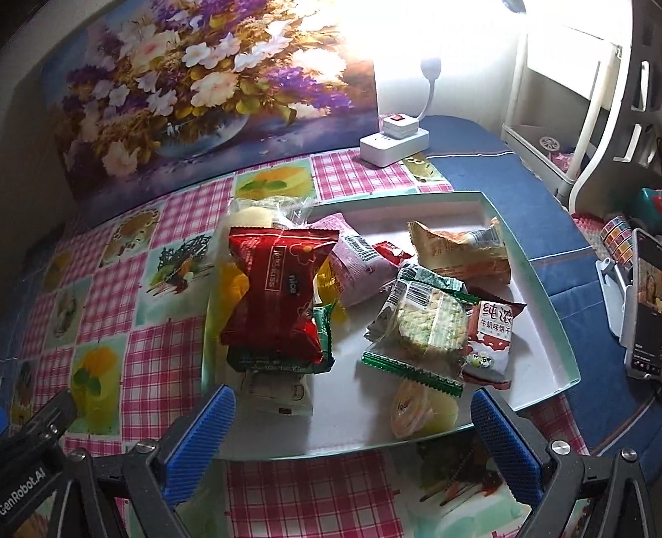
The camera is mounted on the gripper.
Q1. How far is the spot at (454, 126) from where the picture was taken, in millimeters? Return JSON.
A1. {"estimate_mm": 481}

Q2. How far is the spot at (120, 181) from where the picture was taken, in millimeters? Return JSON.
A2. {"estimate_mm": 395}

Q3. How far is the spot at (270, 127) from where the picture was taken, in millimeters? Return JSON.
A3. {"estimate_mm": 400}

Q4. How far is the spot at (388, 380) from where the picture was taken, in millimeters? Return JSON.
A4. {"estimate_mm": 203}

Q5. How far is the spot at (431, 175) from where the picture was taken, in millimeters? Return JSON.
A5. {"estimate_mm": 366}

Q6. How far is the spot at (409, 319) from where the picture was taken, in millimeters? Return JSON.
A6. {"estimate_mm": 173}

